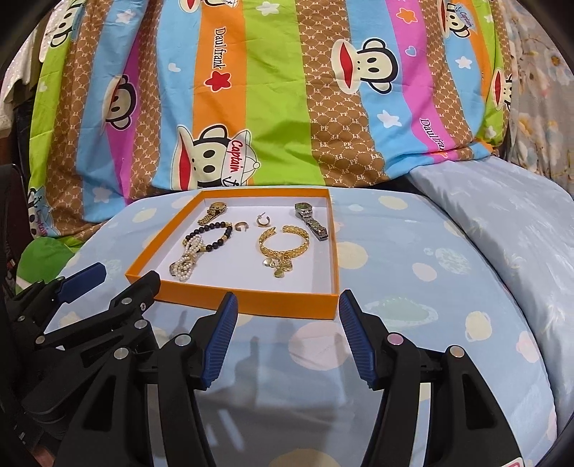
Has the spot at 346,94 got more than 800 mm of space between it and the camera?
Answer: nope
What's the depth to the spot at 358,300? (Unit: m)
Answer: About 0.188 m.
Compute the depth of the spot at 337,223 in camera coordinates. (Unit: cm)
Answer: I'd estimate 29.4 cm.
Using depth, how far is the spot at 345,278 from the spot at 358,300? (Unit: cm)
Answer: Straight line: 2.9 cm.
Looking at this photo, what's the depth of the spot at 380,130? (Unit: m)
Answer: It's about 0.446 m away.
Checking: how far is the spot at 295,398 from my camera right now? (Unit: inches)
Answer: It's about 4.8 in away.
